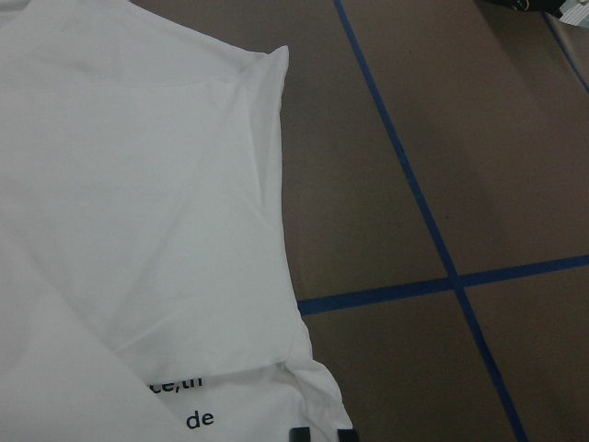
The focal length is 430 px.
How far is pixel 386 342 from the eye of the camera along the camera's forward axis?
0.285m

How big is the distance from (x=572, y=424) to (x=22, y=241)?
383 mm

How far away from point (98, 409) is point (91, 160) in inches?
5.81

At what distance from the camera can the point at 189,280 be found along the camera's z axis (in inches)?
9.95

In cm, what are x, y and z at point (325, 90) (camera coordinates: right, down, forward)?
(2.7, -12.0, 38.8)

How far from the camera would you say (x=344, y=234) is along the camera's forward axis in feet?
1.037

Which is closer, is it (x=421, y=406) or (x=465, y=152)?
(x=421, y=406)

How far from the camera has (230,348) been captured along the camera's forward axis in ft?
0.792

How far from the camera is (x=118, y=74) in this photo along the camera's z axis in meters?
0.309

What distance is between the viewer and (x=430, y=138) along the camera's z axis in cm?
41.3

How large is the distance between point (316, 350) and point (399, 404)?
0.206 feet

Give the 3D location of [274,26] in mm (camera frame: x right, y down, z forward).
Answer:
(-19, -187, 406)

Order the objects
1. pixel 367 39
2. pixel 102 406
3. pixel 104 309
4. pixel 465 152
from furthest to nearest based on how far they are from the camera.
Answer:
pixel 367 39 → pixel 465 152 → pixel 104 309 → pixel 102 406

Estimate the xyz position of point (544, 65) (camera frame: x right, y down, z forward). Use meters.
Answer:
(0.348, -0.220, 0.595)

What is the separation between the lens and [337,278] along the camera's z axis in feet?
0.966

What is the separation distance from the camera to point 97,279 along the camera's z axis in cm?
23.4

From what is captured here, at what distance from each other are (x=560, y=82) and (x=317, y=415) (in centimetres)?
58.4

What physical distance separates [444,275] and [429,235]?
35 millimetres

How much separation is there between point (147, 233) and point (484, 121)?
14.93 inches

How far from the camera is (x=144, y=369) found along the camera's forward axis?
0.220 metres

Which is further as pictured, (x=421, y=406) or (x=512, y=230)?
(x=512, y=230)

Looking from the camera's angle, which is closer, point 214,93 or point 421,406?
point 421,406

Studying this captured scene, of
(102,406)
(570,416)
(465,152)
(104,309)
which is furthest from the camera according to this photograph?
(465,152)
